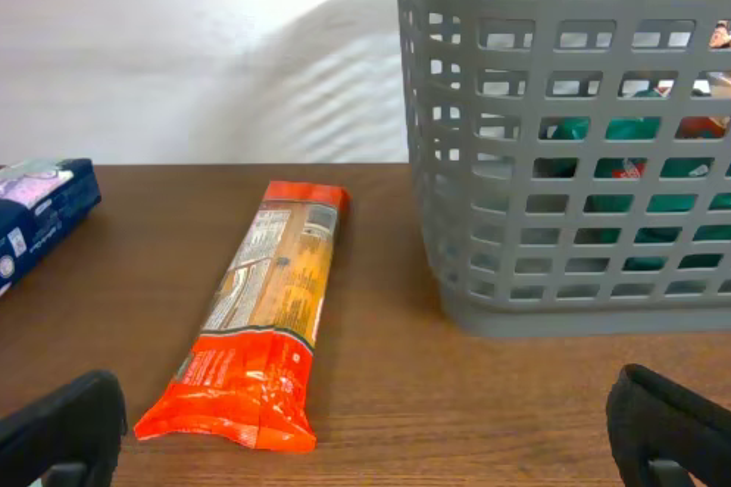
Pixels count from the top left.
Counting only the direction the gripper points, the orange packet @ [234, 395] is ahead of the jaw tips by 0.125 m.
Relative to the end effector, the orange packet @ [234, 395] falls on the left.
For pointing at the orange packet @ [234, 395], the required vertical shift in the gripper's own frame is down.
